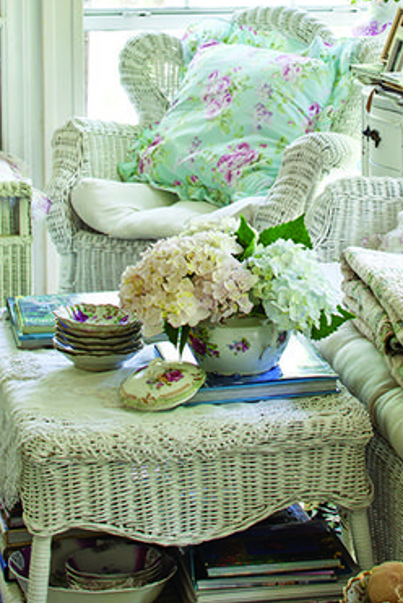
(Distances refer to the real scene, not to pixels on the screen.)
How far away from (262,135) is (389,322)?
4.43 ft

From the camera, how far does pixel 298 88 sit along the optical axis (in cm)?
405

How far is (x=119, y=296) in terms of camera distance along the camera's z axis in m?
2.69

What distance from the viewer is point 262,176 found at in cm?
396

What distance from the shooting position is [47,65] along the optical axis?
4597mm

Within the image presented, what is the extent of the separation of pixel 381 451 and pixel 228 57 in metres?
1.87

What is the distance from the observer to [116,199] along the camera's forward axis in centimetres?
405

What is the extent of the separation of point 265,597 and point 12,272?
184 cm

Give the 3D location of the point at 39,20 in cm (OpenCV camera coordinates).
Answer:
(-52, -89, 458)

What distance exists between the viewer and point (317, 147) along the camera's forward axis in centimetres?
353

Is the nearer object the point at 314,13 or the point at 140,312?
the point at 140,312

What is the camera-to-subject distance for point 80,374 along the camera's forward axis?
2.64 metres

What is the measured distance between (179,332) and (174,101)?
1.91 m

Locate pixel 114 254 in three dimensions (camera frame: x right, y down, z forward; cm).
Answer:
(-24, -13, 402)

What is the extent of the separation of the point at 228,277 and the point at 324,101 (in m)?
1.73

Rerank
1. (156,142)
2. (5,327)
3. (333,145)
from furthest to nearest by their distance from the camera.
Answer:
(156,142) > (333,145) > (5,327)

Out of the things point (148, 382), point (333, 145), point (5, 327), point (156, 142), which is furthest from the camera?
point (156, 142)

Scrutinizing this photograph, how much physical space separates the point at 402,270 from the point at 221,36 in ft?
5.43

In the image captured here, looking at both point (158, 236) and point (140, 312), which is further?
point (158, 236)

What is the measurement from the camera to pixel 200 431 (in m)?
2.40

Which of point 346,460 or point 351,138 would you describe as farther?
point 351,138

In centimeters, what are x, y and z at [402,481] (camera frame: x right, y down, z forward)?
(35, 31, 254)

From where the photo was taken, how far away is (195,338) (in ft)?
8.35
